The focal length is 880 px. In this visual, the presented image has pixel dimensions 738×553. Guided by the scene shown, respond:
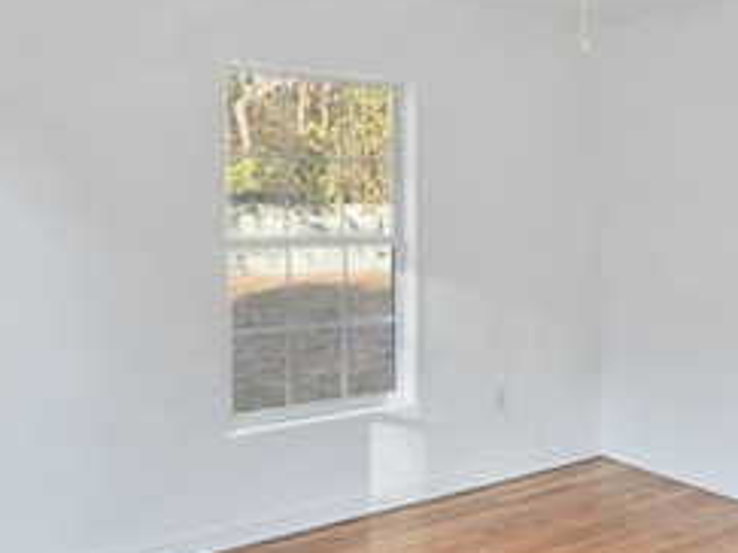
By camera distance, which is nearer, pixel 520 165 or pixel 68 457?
pixel 68 457

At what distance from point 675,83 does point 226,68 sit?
2.20 meters

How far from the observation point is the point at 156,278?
11.7ft

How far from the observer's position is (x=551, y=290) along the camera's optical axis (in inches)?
180

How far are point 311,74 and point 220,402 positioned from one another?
4.72 ft

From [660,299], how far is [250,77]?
7.55 feet

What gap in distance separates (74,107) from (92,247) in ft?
1.67

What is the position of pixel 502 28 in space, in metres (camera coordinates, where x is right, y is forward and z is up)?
(0.69, 4.31, 1.24)

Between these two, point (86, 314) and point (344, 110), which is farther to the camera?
point (344, 110)

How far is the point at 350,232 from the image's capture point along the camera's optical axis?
4094 millimetres

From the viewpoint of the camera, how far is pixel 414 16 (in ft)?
13.3

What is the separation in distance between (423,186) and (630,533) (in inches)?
71.6

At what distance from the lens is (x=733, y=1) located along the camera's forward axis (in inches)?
154

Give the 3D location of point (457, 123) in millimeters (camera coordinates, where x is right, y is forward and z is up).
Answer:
(446, 4206, 741)

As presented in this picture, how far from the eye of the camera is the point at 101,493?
350 cm

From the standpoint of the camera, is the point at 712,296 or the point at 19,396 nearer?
the point at 19,396

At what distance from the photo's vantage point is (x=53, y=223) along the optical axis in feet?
11.0

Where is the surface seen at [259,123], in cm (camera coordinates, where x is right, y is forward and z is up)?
(-44, 387, 66)

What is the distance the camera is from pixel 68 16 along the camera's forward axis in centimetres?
335

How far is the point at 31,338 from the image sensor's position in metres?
3.35

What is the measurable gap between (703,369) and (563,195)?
1.16 metres
